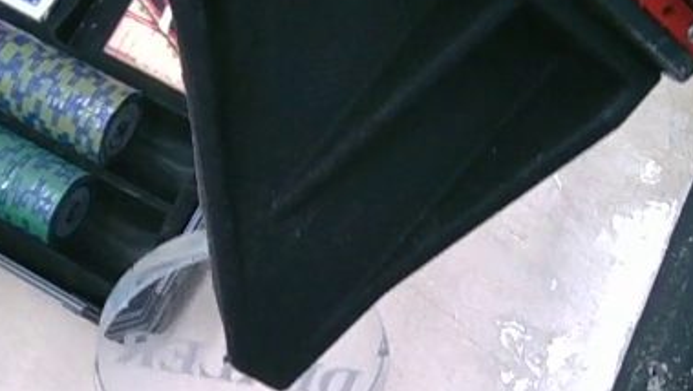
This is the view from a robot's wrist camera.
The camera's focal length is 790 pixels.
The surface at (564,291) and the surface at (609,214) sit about 1.7 in from each other.
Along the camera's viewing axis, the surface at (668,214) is 15.9 in out.
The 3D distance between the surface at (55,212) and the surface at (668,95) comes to 11.8 in.
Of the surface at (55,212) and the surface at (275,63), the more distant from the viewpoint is the surface at (55,212).
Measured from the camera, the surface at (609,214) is 15.8 in away.
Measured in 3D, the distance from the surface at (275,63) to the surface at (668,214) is 13.1 in.
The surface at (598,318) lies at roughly 15.3 in from the camera.
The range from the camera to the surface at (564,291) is 15.4 in.
